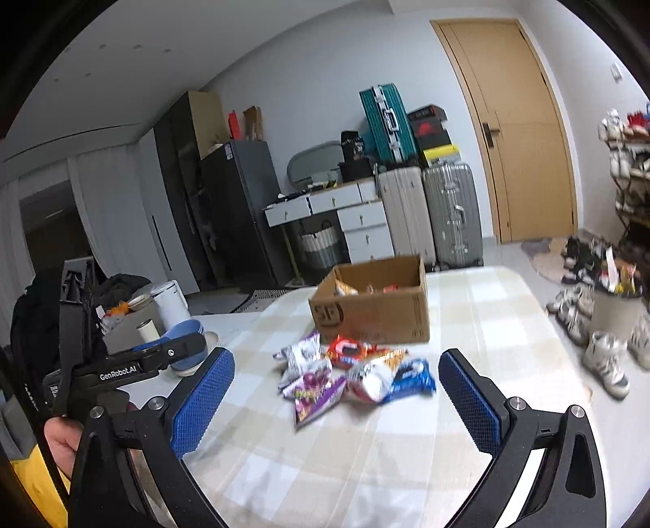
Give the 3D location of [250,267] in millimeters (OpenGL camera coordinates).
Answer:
(-896, 151, -2504)

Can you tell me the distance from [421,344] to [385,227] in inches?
60.66

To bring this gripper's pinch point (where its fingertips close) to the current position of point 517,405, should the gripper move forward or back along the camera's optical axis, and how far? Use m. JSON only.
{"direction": "back", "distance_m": 0.069}

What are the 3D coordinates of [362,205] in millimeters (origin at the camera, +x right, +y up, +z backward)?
(194, 582, -1832)

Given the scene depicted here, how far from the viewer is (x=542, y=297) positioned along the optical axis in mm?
1131

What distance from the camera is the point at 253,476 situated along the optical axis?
0.246m

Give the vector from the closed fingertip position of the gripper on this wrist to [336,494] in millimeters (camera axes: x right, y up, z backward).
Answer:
(-2, -206, -81)

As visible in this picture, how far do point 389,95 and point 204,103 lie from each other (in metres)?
2.158

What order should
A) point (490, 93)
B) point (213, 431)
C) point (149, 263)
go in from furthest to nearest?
point (149, 263) → point (490, 93) → point (213, 431)

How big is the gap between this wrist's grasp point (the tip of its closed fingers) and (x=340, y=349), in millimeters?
306

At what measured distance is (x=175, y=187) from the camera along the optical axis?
2.495m

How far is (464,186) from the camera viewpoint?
4.921ft

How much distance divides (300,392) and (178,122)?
328.6cm

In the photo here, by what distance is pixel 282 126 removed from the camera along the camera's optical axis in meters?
2.216

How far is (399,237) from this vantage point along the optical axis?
1848 mm

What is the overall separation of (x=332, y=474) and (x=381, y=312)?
273mm

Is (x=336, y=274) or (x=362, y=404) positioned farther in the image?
(x=336, y=274)

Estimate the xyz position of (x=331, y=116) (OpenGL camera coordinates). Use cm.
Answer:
(-4.8, 160.4, -202.9)

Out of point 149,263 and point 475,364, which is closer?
point 475,364

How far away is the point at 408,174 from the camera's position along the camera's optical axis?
5.294 ft

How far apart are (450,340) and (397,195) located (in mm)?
1512

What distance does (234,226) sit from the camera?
2.346 m

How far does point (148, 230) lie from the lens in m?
2.872

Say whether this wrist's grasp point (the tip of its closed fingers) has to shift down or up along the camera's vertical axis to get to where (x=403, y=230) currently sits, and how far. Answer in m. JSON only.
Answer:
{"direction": "up", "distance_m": 0.427}

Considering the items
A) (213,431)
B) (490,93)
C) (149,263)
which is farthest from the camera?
(149,263)

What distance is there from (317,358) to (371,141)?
1919mm
